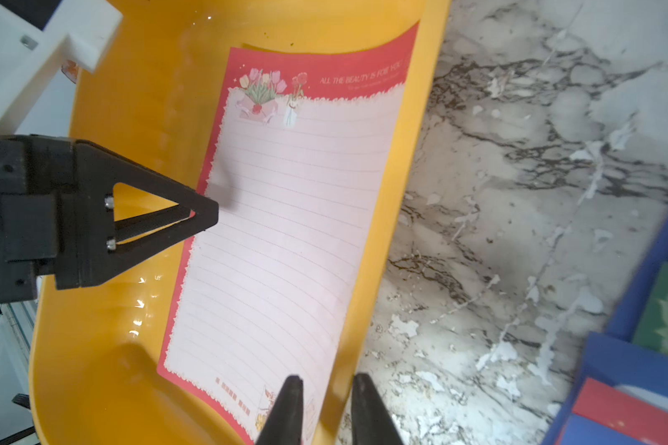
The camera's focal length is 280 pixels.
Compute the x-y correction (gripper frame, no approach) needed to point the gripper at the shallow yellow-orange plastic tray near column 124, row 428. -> 15.1 cm left and 13.2 cm down
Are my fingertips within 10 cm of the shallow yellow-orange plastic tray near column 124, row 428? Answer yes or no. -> no
